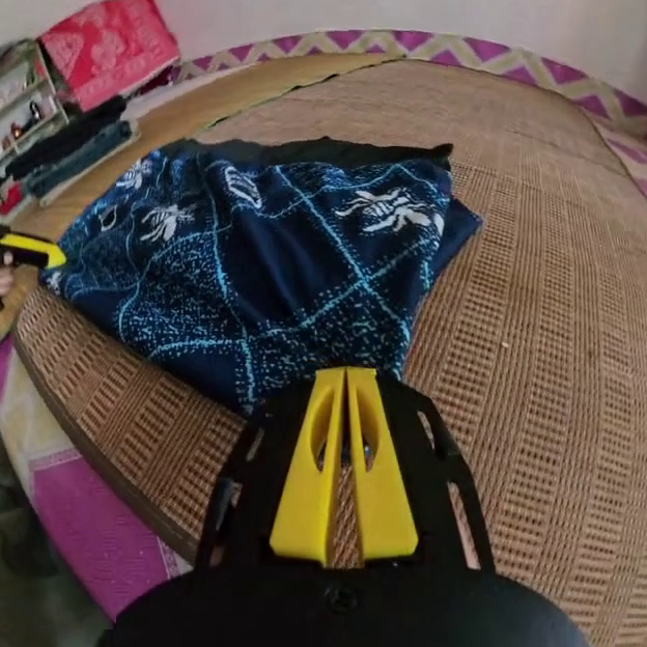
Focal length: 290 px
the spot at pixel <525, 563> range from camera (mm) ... 156
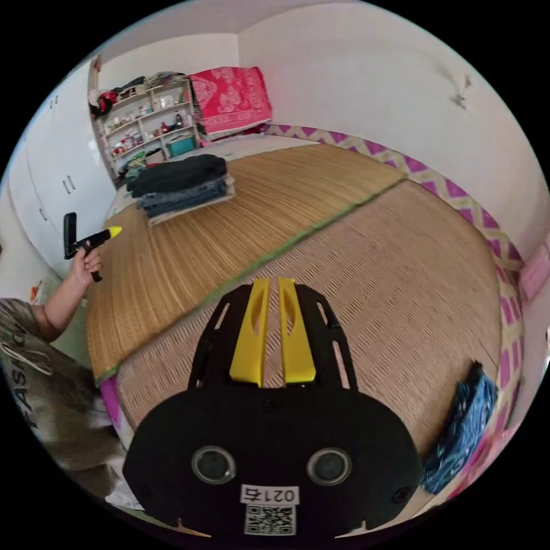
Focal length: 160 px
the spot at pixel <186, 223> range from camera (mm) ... 650
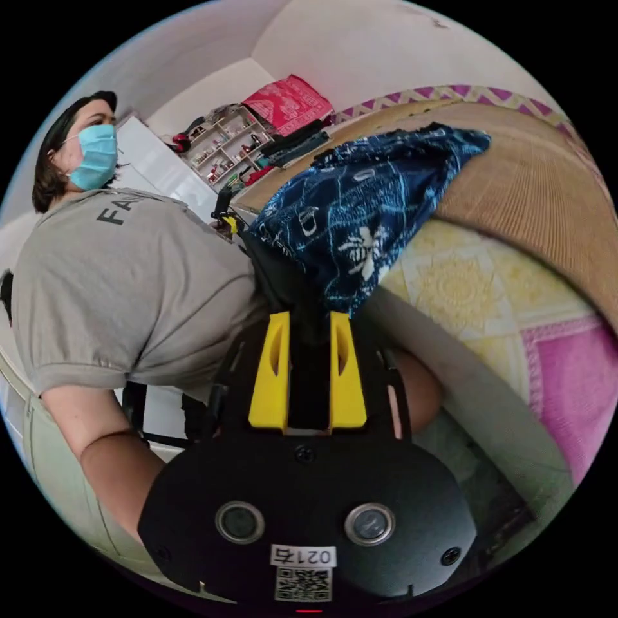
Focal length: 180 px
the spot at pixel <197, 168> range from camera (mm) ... 2458
